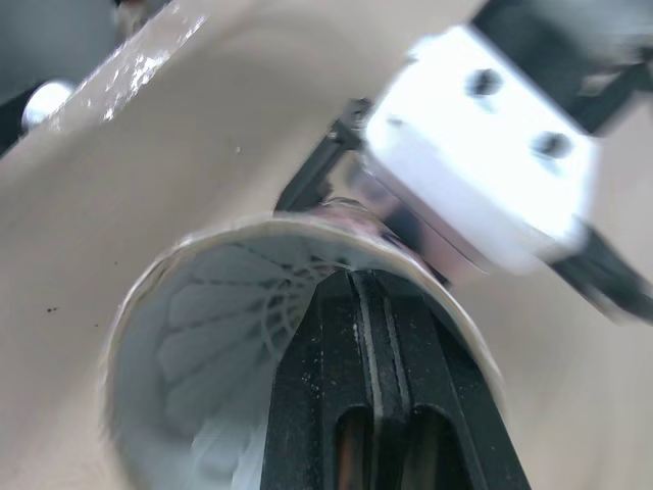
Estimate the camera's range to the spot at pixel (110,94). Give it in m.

0.228 meters or so.

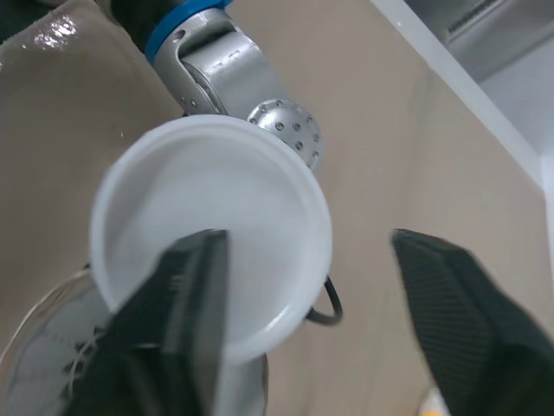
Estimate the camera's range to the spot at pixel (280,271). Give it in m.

0.103 meters or so.

